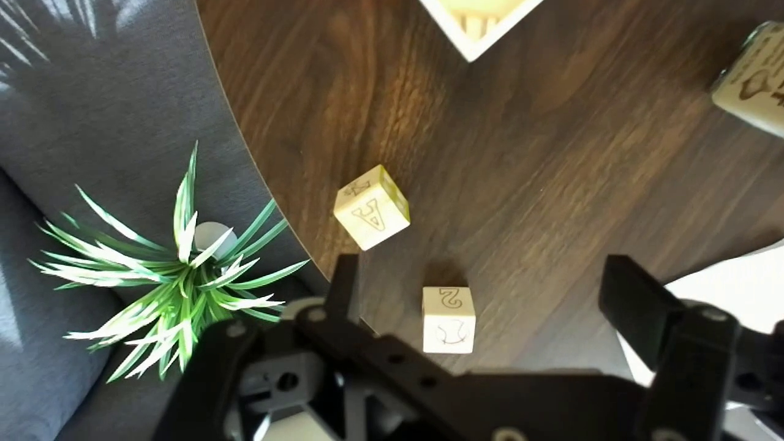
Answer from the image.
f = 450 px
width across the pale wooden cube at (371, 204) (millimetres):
37
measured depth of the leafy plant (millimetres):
850
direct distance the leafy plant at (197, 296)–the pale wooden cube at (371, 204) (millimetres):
730
